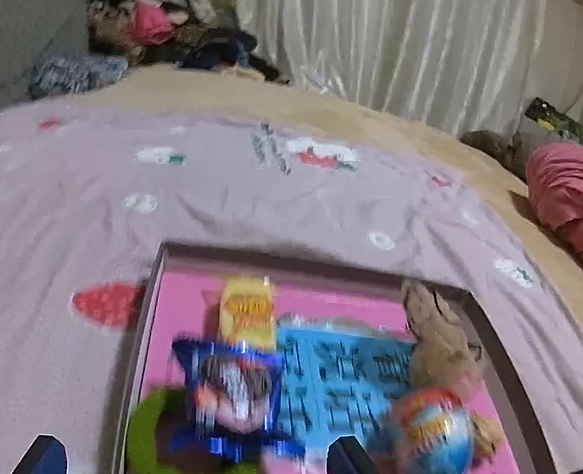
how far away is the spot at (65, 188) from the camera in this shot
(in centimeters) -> 40.8 cm
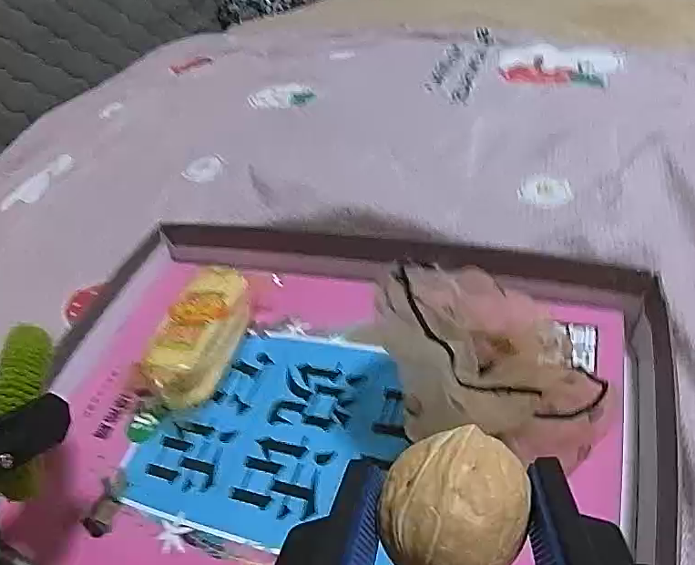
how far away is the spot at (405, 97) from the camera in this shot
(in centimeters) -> 51.7 cm
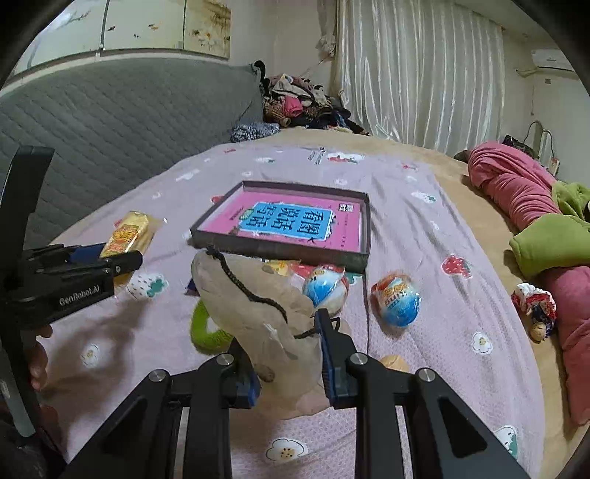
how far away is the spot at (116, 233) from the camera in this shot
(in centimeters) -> 18.1 cm
